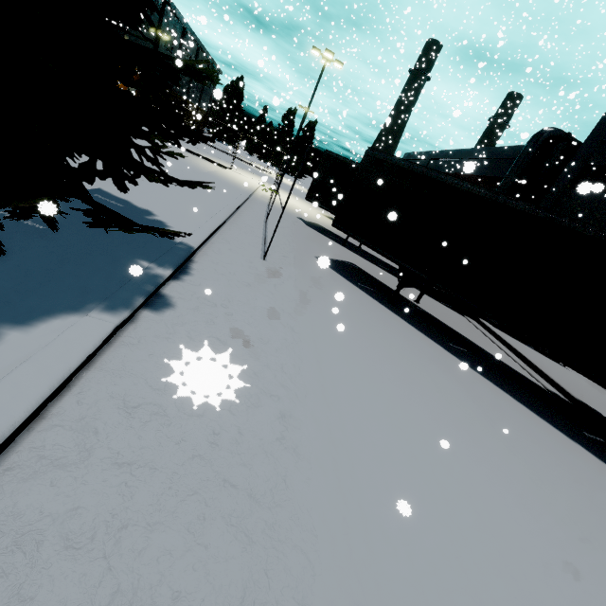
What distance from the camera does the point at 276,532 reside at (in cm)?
250

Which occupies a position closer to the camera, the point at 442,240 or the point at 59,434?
the point at 59,434

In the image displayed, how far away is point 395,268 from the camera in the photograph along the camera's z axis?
17547 millimetres

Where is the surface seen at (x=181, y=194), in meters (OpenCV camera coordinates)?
(-4.18, -3.73, 10.41)

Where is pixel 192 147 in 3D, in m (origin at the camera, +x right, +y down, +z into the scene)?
(-10.17, -14.36, 27.94)

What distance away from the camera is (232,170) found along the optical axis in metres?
24.3

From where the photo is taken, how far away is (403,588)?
2.60 m

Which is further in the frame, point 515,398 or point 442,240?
point 442,240

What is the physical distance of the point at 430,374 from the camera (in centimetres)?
670

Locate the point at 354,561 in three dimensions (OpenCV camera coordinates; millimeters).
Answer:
(449, 2247, 2639)

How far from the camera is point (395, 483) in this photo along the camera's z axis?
357cm

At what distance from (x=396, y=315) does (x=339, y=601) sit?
7.86 meters

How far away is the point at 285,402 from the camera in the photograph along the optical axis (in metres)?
3.84

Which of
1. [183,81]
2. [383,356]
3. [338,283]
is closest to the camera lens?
[383,356]

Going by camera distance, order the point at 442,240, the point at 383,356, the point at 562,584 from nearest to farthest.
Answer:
the point at 562,584, the point at 383,356, the point at 442,240

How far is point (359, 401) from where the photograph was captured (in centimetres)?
469

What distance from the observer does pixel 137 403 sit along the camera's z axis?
2939mm

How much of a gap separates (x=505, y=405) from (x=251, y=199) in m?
14.8

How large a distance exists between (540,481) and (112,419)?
6.19 metres

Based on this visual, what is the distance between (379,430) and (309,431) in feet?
3.88

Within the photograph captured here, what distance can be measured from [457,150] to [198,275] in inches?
1434

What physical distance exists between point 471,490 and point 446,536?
105 cm

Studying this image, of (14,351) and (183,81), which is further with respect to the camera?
(183,81)
